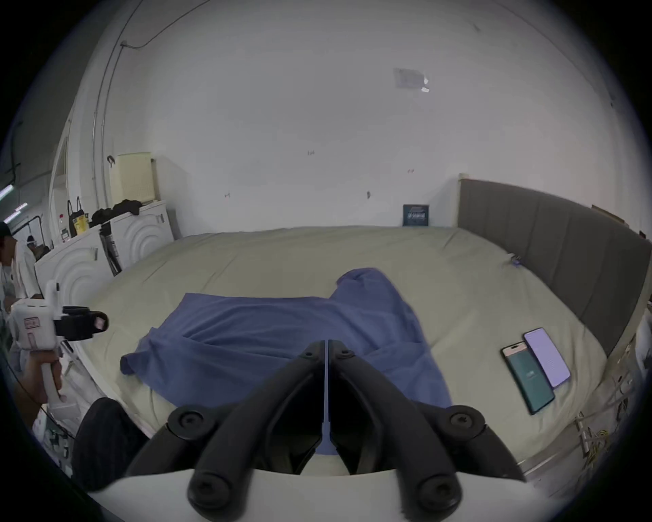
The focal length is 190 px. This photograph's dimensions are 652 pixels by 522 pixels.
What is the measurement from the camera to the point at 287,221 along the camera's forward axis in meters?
1.257

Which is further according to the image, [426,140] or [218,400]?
[426,140]

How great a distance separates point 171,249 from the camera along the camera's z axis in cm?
99.2

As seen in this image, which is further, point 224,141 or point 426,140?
point 224,141

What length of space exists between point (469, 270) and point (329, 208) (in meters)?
0.888

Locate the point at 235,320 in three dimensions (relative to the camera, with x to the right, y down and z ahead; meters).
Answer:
(-0.209, 0.137, 0.401)

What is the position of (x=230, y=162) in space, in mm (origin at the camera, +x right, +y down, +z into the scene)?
(-664, -687, 1124)

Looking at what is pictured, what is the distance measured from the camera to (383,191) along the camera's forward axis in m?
1.106

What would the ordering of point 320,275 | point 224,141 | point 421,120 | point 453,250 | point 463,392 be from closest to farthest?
point 463,392
point 320,275
point 453,250
point 421,120
point 224,141

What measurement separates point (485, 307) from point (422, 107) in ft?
3.870

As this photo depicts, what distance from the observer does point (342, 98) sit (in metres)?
0.889

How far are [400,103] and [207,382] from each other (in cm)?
146.3

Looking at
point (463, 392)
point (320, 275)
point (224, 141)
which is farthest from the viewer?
point (224, 141)

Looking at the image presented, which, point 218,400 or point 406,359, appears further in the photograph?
point 406,359

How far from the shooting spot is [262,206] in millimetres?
1234

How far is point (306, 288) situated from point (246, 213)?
0.993 meters

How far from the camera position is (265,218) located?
126.7cm

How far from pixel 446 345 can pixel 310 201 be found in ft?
3.564

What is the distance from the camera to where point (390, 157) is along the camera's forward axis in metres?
1.013

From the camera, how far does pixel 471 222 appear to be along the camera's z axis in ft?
2.716

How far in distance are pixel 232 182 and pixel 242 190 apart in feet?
0.354

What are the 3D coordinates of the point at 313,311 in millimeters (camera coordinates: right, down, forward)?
(-28, 113, 430)

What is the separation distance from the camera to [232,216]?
1290mm
